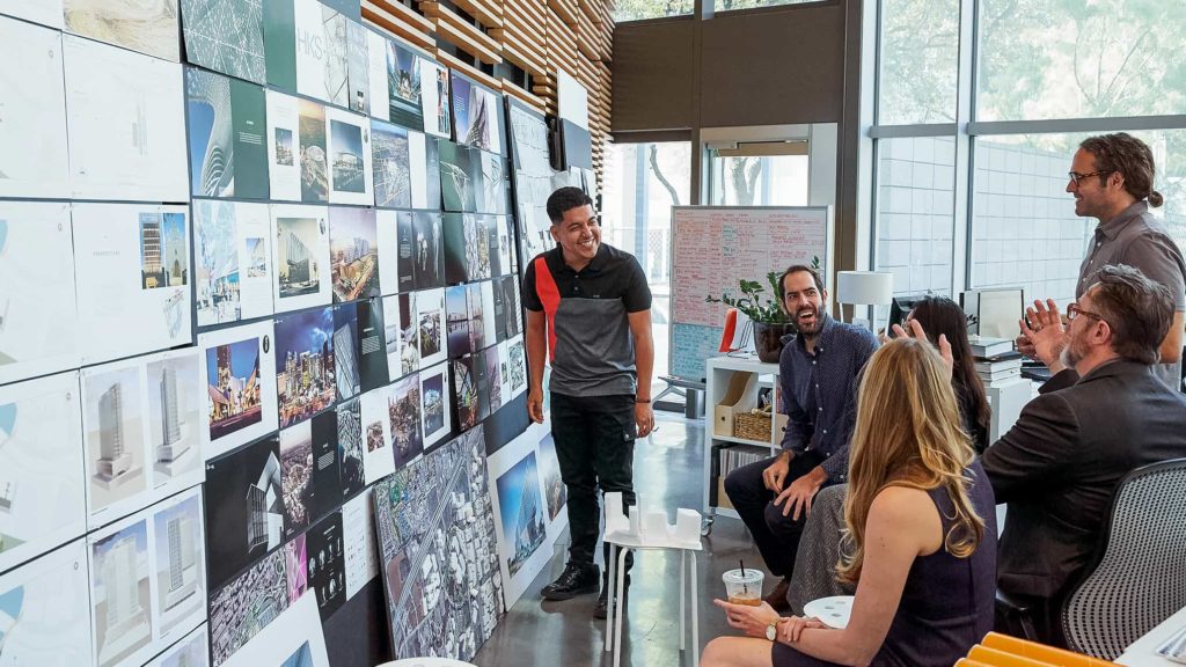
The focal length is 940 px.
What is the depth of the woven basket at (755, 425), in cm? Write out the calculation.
Opposite edges: (733, 425), (771, 425)
Physical size ≈ 22.6 cm
Size in the image = 771 - 733 = 38 px
Depth = focal length * physical size / size in the image = 940 * 22.6 / 38 = 559.1 cm
